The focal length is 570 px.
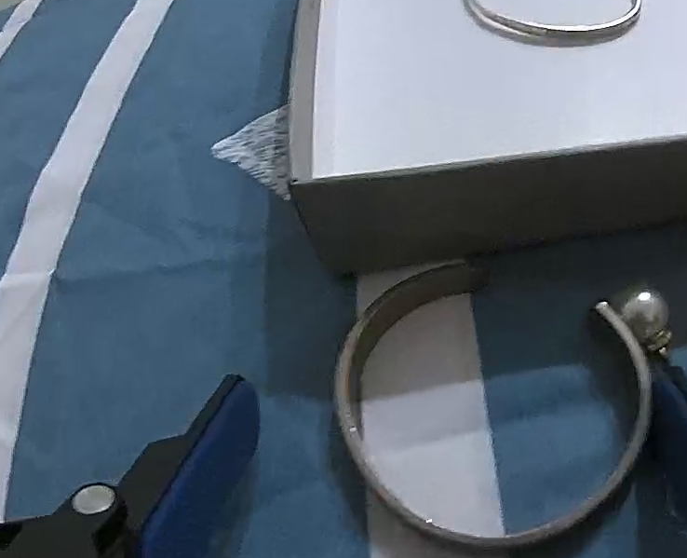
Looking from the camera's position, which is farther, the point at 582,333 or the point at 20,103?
the point at 20,103

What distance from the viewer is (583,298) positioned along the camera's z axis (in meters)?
0.13

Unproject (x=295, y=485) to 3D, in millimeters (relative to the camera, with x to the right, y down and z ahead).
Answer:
(-12, 45, 121)

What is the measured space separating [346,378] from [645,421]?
0.212ft

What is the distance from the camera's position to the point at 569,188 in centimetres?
11.7

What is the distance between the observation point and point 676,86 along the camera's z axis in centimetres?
15.9

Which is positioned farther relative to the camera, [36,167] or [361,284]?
[36,167]

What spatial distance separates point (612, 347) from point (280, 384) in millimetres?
78

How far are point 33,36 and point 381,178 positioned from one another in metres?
0.30

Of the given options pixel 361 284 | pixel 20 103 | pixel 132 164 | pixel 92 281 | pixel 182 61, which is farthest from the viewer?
pixel 20 103

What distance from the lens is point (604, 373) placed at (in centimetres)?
11.8

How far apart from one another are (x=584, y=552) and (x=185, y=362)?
0.10 m

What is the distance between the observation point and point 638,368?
109mm

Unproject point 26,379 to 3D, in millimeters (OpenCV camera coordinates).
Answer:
(-97, 32, 153)

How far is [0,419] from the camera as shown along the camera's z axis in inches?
5.82

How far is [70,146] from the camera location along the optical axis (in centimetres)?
21.3

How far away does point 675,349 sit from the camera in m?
0.12

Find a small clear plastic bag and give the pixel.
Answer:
(260, 152)
